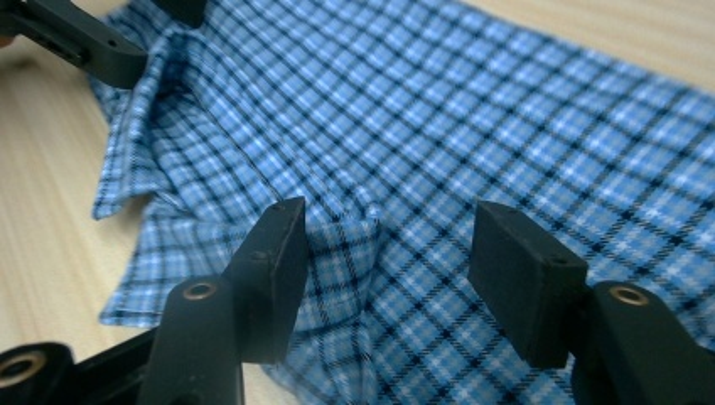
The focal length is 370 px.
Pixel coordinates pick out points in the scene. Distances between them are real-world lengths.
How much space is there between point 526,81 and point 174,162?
0.464ft

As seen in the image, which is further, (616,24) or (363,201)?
(616,24)

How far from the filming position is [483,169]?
0.129 m

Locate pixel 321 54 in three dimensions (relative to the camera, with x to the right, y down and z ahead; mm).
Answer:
(-16, -67, 166)

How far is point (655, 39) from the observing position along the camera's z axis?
153 millimetres

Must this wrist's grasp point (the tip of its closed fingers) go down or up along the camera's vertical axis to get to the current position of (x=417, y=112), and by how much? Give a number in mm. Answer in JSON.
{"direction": "up", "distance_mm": 42}

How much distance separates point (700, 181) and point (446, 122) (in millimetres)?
77

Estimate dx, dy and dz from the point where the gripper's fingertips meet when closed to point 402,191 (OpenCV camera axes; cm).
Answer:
(0.7, -1.0, 2.0)

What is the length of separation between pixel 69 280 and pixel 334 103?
4.94 inches

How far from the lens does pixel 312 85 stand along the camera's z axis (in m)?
0.162

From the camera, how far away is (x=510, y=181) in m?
0.124

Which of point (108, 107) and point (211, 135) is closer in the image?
point (211, 135)

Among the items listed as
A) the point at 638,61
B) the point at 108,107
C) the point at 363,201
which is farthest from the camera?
the point at 108,107

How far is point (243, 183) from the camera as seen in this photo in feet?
0.469

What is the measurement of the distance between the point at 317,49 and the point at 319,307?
119 mm

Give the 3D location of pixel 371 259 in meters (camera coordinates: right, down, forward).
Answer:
(0.004, 0.017, 0.107)

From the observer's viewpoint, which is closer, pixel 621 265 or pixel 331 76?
pixel 621 265

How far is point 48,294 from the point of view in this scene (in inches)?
5.47

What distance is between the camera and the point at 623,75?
12.6 cm

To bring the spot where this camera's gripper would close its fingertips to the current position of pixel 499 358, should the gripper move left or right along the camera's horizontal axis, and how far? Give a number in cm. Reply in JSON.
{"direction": "right", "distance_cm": 3.1}

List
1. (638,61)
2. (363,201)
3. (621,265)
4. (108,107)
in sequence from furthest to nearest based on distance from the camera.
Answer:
(108,107), (638,61), (363,201), (621,265)

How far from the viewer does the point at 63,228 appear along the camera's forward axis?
15.3 centimetres

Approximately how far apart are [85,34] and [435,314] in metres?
0.168

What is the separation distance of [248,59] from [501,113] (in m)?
0.115

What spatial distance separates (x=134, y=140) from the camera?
149 millimetres

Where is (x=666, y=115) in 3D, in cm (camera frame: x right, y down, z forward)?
(9.9, -2.8, 11.6)

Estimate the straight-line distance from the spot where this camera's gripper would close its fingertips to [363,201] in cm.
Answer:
1.8
